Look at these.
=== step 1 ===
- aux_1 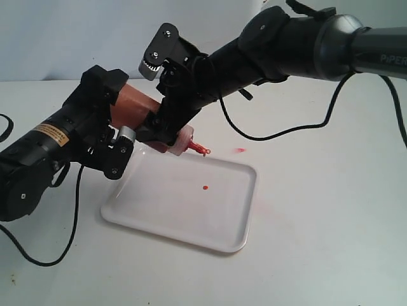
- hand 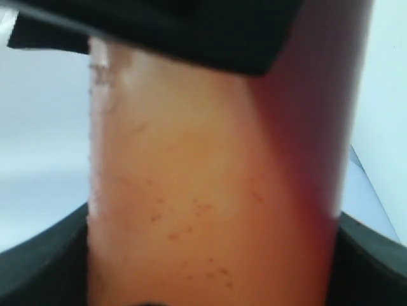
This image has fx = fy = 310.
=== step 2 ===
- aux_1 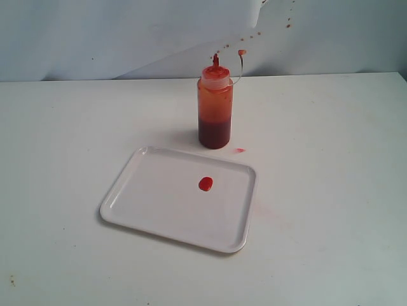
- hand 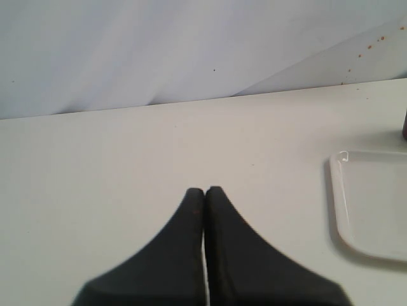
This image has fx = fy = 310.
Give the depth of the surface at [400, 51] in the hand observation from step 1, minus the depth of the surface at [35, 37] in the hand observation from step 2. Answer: -37.6cm.
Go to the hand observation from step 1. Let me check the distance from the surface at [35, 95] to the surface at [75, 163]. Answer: About 11.4cm.
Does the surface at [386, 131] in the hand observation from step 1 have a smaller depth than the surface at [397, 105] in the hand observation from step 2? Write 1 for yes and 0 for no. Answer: 1
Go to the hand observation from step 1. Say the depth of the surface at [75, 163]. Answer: About 45.7cm.
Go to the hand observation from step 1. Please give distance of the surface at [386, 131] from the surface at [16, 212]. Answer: About 50.5cm.
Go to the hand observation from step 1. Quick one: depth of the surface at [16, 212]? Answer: About 46.8cm.
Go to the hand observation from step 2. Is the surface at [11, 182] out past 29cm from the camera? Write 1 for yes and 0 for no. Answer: 1
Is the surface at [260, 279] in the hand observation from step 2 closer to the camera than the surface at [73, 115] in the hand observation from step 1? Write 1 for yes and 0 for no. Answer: 1
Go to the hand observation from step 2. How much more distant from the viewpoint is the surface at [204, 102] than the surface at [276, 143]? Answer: About 18.7cm.
